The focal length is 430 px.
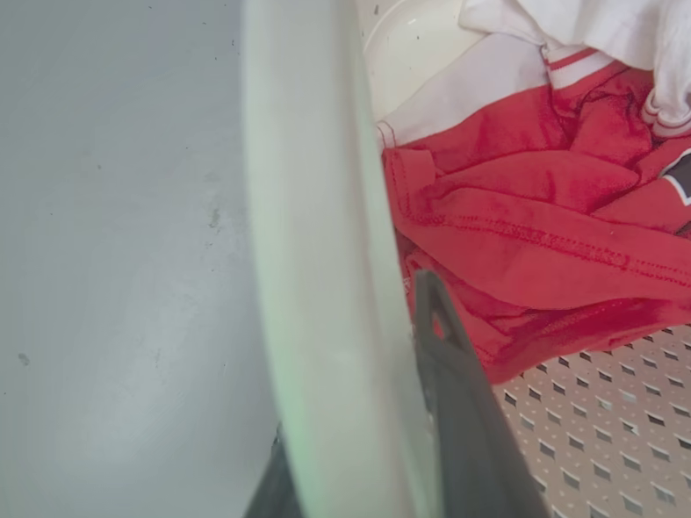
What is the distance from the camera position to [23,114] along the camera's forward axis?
0.47 metres

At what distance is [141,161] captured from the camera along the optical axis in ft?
1.57

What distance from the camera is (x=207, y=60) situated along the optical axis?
1.517 feet

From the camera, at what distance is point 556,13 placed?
0.21 meters

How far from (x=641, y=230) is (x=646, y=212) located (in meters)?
0.01

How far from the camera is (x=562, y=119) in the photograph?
0.22m

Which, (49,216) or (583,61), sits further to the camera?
(49,216)

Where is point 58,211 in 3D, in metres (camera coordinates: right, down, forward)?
(-0.297, -0.050, 0.488)

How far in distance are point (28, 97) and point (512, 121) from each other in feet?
1.57

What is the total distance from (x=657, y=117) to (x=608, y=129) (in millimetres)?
23

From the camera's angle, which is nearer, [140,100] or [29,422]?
[29,422]

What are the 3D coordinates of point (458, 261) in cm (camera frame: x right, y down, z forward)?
(5.5, 0.1, 20.5)

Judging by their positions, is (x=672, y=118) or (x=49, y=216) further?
(x=49, y=216)

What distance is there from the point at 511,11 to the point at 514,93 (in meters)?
0.04

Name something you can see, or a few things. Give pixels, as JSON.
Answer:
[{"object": "white side handle", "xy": [315, 218]}]

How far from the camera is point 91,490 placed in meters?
0.34

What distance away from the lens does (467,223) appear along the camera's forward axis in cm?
20.5

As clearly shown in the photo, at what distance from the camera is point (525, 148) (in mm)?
222
